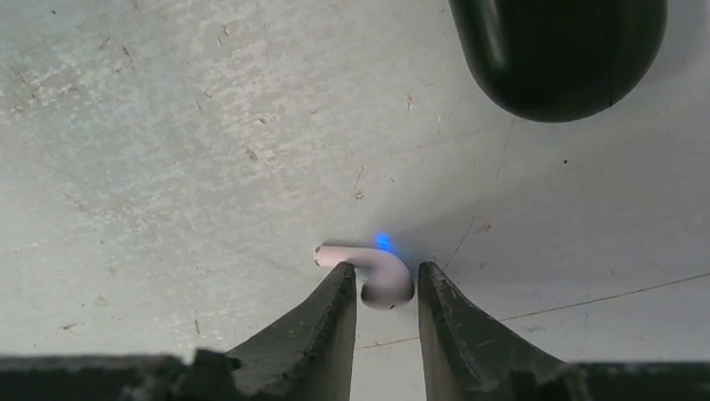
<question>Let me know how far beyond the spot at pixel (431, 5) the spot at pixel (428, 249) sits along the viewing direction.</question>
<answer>30 mm</answer>
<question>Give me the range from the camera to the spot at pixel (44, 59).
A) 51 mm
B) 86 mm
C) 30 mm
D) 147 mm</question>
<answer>D</answer>
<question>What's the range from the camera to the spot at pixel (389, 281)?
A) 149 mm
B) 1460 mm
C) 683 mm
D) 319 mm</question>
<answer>A</answer>
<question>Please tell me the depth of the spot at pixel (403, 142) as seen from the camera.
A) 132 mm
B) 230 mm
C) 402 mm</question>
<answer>A</answer>
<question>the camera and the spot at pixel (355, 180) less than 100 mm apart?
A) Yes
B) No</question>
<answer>B</answer>
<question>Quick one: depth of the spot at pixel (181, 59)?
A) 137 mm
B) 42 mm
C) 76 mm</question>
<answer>A</answer>
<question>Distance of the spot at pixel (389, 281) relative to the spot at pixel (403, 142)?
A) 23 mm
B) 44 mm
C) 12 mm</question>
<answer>B</answer>
